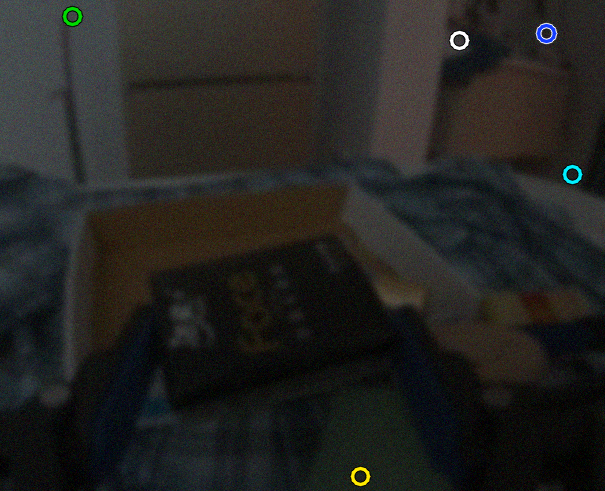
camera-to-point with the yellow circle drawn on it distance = 0.16 meters
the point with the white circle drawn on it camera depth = 1.26 meters
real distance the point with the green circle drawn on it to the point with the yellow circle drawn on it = 1.58 meters
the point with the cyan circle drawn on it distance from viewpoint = 1.80 meters
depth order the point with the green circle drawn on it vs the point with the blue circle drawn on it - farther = the point with the blue circle drawn on it
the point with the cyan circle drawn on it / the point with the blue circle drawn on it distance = 0.74 meters
